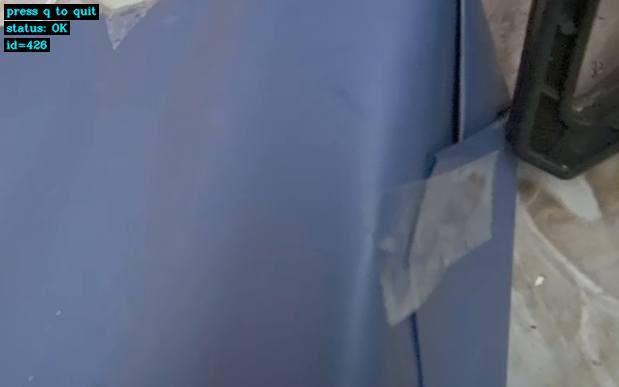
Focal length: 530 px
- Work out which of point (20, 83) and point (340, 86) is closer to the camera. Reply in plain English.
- Out of point (20, 83) and point (340, 86), closest to the camera is point (340, 86).
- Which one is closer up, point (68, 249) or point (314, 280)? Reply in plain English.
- Measured from the camera, the closer of point (68, 249) and point (314, 280) is point (314, 280).
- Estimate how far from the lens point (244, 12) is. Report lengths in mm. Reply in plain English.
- Relative to the camera, point (244, 12) sits at a depth of 110 millimetres.
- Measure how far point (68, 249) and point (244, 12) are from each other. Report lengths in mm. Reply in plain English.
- Measured point to point, point (68, 249) and point (244, 12) are 66 millimetres apart.
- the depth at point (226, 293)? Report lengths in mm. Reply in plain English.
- In camera coordinates, point (226, 293) has a depth of 90 millimetres.
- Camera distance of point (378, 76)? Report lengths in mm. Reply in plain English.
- The distance between the lens and point (378, 76) is 90 millimetres.
